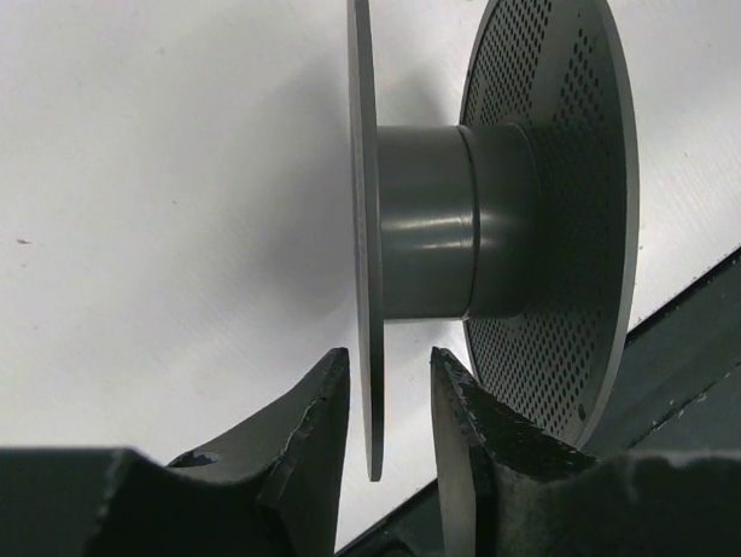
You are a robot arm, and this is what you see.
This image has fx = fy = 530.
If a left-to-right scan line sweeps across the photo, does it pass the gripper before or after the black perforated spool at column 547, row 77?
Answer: Before.
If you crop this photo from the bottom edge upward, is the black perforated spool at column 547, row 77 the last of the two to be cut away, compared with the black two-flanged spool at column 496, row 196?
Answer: Yes.
